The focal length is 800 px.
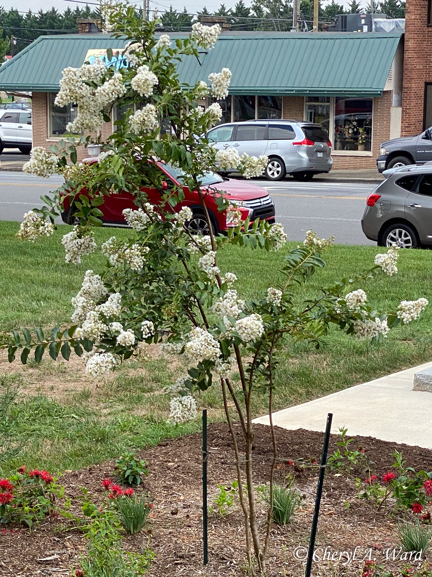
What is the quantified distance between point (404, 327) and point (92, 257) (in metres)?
4.83

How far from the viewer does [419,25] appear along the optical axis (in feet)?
98.7

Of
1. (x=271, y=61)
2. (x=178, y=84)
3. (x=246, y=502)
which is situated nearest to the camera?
(x=178, y=84)

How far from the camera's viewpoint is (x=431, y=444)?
5.12 m

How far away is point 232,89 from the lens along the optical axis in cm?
3147

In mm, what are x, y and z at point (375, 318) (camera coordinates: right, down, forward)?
(663, 124, 3344)

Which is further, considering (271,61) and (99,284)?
(271,61)

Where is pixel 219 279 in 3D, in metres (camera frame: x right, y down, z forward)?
(0.01, -0.04, 3.47)

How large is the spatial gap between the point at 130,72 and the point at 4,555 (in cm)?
225

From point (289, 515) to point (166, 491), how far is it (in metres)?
0.74

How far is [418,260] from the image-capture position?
11227 mm

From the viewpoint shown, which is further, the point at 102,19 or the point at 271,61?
the point at 271,61

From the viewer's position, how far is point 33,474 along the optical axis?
13.9ft

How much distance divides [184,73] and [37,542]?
30736 mm

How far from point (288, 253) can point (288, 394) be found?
2.79 metres

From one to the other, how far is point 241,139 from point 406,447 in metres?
22.9

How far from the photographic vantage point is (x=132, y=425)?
5590 mm

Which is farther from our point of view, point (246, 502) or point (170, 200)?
point (246, 502)

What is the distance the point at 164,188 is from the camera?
3508 millimetres

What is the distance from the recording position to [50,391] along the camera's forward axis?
6508mm

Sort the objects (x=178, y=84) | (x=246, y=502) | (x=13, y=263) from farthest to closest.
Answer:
1. (x=13, y=263)
2. (x=246, y=502)
3. (x=178, y=84)

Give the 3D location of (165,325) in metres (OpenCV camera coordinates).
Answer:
(-0.21, 0.16, 3.34)

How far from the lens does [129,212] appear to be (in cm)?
350
